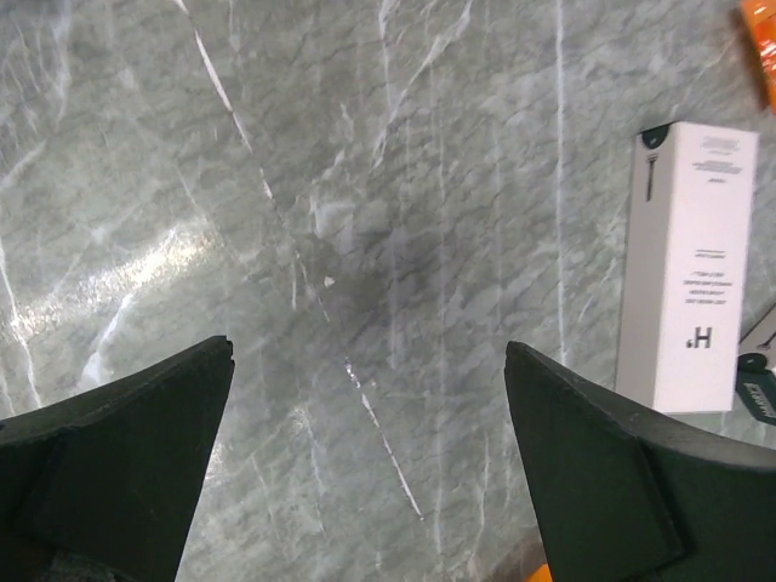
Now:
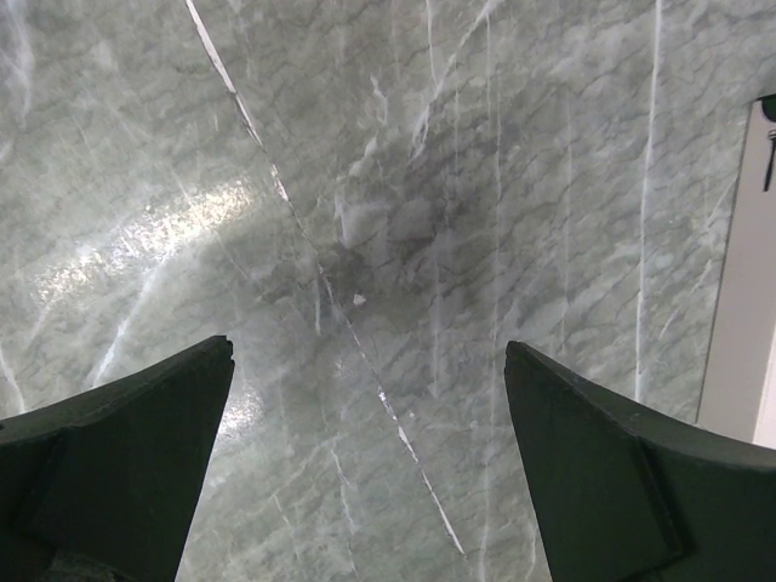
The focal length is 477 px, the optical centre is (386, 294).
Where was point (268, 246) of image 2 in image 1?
[254, 234]
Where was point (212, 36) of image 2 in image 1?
[216, 68]
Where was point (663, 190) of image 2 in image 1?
[573, 200]
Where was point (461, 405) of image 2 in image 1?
[415, 376]
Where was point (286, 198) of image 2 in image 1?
[271, 195]
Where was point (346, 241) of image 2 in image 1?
[318, 232]
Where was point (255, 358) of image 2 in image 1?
[239, 329]
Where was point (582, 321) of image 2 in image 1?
[514, 305]
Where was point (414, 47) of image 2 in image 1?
[374, 83]
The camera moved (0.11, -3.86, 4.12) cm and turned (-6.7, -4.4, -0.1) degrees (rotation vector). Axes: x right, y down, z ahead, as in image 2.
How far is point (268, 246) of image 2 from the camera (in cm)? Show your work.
Same point in image 1: (254, 234)
Lens distortion: small
Without the rotation = (254, 234) rotated by (6.7, 4.4, 0.1) degrees = (290, 178)
Parallax in y = 178 - 246 = -68 px
Pixels from centre = 178 - 294 = -116 px
Depth = (focal length * move down - pixels from centre * move ahead) / parallax = (477 * (-3.86) - (-116) * 4.12) / (-68) = (-1841.22 - (-477.92)) / (-68) = -1363.3 / (-68) = 20.0 cm
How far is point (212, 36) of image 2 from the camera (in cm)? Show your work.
Same point in image 1: (216, 68)
Lens distortion: small
Without the rotation = (216, 68) rotated by (6.7, 4.4, 0.1) degrees = (247, 2)
Parallax in x = 247 - 212 = 35 px
Pixels from centre = 247 - 386 = -139 px
Depth = (focal length * move right - pixels from centre * move ahead) / parallax = (477 * 0.11 - (-139) * 4.12) / 35 = (52.47 - (-572.68)) / 35 = 625.15 / 35 = 17.9 cm
